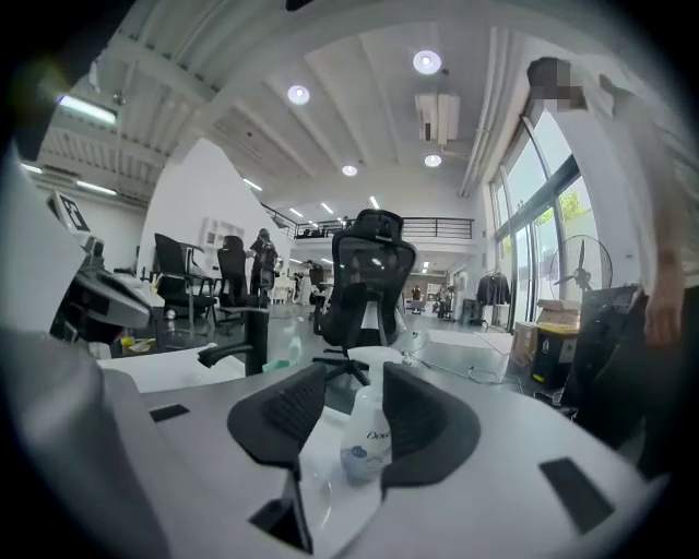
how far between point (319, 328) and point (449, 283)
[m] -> Approximately 6.671 metres.
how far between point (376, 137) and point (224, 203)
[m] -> Approximately 5.264 metres.
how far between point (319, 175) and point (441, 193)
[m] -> Approximately 5.388 metres.
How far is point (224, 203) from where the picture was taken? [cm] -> Approximately 332.3 centimetres.
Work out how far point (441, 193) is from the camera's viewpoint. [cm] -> Approximately 568.9 centimetres.
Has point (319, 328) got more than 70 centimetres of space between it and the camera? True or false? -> True.
